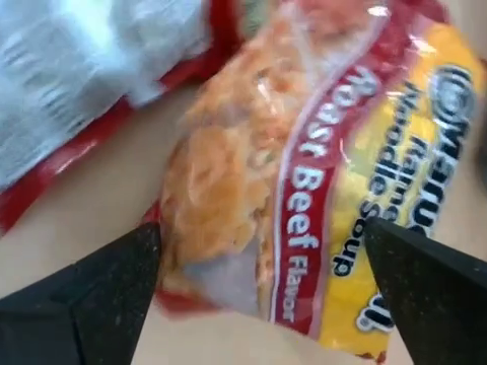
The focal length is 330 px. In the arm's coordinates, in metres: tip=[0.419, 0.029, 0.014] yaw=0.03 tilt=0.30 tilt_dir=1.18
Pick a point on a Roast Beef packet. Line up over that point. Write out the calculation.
Roast Beef packet: at (315, 172)
Going straight down, the gripper lands at: (265, 239)
Offset right in the image ≈ 0.011 m
Offset up in the image ≈ 0.023 m
Image right, in the arm's axes = (cos(yaw), sin(yaw)) = (cos(0.03), sin(0.03)) = (1.000, 0.030)
Image up, in the arm's axes = (-sin(yaw), cos(yaw)) = (-0.030, 1.000)
Move = offset right · image right + offset up · image up = 0.011 · (1.000, 0.030) + 0.023 · (-0.030, 1.000) = (0.010, 0.023) m
Goal = tip + move = (0.419, 0.029) + (0.010, 0.023) = (0.429, 0.052) m
Distance to move = √(0.010² + 0.023²) = 0.025 m
Lined up before the move (within 0.02 m)? 0.025 ≥ 0.02, so no
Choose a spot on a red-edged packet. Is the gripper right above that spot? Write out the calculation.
Red-edged packet: at (41, 92)
Going straight down, the gripper lands at: (265, 239)
Offset right in the image ≈ -0.064 m
Offset up in the image ≈ 0.045 m
Image right, in the arm's axes = (cos(yaw), sin(yaw)) = (cos(0.03), sin(0.03)) = (1.000, 0.030)
Image up, in the arm's axes = (-sin(yaw), cos(yaw)) = (-0.030, 1.000)
Move = offset right · image right + offset up · image up = -0.064 · (1.000, 0.030) + 0.045 · (-0.030, 1.000) = (-0.065, 0.043) m
Goal = tip + move = (0.419, 0.029) + (-0.065, 0.043) = (0.354, 0.072) m
Distance to move = √((-0.065)² + 0.043²) = 0.078 m
Lined up (within 0.02 m)? 0.078 ≥ 0.02, so no
